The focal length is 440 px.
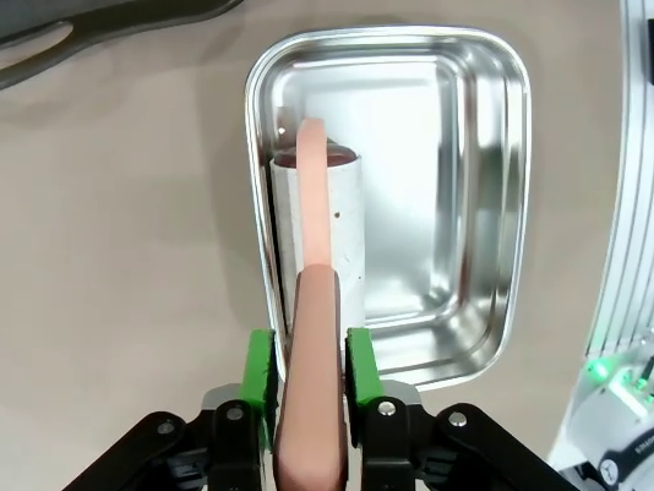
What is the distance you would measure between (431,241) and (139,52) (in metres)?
0.198

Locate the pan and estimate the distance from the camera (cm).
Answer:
(502, 181), 21.3 cm

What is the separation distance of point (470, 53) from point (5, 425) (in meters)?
0.432

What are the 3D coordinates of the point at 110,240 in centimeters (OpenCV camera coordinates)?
(-12.6, -0.3, 24.0)

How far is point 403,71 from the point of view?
8.70 inches

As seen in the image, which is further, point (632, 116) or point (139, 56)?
point (632, 116)

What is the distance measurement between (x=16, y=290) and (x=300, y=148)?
216 mm

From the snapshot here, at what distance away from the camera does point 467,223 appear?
0.827 feet

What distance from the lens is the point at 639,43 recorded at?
37.1cm

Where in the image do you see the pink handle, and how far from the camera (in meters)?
[314, 304], 0.157 meters

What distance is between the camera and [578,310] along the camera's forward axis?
30.4 centimetres

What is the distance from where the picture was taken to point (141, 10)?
0.603ft

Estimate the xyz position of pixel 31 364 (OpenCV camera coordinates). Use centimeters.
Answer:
(-21.4, 8.8, 26.6)

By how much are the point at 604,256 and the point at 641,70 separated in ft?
0.874

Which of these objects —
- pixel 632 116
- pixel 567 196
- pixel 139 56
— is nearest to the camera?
pixel 139 56

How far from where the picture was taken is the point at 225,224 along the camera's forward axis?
24.6cm

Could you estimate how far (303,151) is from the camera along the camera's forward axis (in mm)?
179

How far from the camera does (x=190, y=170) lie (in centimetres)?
23.1

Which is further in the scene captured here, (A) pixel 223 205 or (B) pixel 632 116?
(B) pixel 632 116
